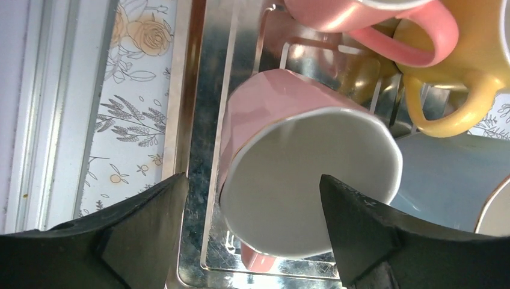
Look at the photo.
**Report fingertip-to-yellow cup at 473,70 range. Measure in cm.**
13.5 cm.

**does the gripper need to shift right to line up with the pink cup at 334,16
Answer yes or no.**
Yes.

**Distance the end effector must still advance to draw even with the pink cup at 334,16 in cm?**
6.1 cm.

